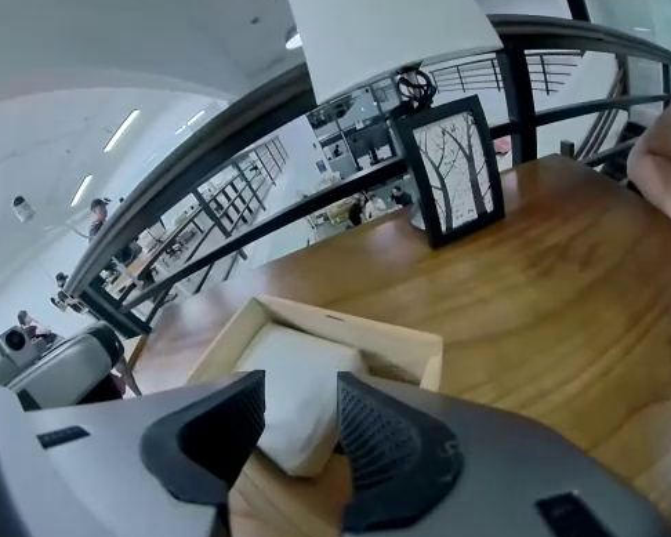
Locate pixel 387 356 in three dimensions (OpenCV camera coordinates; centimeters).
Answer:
(3.4, 5.6, 12.8)

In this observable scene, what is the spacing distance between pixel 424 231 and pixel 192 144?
0.420 m

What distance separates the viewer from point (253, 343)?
177 millimetres

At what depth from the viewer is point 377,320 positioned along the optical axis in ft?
0.705

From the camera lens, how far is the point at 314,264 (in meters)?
0.332

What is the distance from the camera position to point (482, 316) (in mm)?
174

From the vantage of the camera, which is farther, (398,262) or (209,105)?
(209,105)

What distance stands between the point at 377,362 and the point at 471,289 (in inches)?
5.11

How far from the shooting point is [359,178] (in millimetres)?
402

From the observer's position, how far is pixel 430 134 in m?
0.194

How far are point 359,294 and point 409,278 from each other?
6.1cm

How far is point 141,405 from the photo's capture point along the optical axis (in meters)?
0.041

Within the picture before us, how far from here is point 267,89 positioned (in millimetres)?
266

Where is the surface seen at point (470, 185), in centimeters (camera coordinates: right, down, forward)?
(15.8, -9.5, 22.0)

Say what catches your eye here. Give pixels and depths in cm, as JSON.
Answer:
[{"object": "tissues", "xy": [282, 351], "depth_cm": 15.6}]

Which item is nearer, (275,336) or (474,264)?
(275,336)

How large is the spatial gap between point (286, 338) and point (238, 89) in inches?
202.75

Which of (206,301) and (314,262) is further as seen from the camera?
(206,301)
